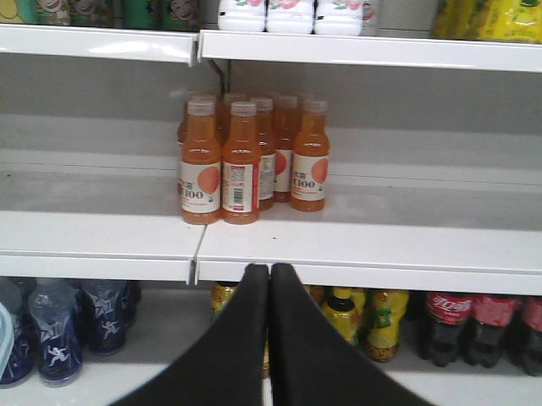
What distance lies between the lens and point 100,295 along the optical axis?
30.02 inches

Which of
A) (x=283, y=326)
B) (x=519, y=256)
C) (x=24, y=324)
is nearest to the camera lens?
(x=283, y=326)

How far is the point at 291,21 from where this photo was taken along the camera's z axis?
55.1 cm

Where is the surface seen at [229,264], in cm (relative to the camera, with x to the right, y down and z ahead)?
(-5.5, 10.4, 58.8)

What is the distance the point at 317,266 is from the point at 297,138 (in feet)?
0.82

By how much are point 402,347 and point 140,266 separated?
0.57m

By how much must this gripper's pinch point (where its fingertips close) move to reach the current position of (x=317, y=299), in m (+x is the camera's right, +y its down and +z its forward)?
(0.082, 0.156, 0.597)

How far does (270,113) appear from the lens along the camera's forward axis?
70.9 centimetres

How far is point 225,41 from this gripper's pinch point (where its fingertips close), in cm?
40.9

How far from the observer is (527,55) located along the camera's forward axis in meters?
0.48

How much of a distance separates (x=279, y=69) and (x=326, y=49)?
1.208ft

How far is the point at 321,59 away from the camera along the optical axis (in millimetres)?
480

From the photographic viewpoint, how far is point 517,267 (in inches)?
23.77

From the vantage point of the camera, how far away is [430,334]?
805 millimetres

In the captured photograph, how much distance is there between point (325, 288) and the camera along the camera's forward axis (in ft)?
2.39

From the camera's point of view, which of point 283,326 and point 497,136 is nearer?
point 283,326

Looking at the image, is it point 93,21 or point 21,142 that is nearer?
point 93,21

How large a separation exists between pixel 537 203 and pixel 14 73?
3.512 ft

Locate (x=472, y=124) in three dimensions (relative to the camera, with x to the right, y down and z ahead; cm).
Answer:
(41.9, -13.5, 86.5)

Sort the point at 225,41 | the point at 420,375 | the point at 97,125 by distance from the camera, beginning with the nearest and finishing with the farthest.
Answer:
the point at 225,41
the point at 420,375
the point at 97,125

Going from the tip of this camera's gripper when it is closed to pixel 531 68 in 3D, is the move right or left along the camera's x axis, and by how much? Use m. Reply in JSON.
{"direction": "right", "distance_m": 0.303}

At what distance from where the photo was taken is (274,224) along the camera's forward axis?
702 millimetres

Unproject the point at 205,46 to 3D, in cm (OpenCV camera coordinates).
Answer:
(-7.2, -16.4, 47.6)

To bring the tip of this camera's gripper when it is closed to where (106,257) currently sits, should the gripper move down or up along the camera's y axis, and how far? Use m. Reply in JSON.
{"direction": "down", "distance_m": 0.063}

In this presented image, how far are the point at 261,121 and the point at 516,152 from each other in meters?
0.57

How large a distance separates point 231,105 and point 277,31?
13.5 centimetres

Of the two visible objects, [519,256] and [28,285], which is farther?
[28,285]
